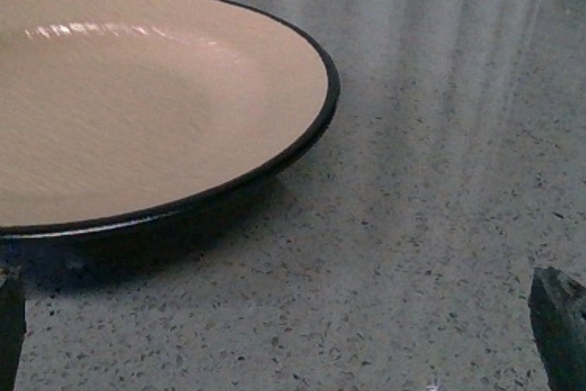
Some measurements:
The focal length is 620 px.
In this image, how far are the gripper's fingertips from the plate seen at (58, 97) (mm)?

223 millimetres

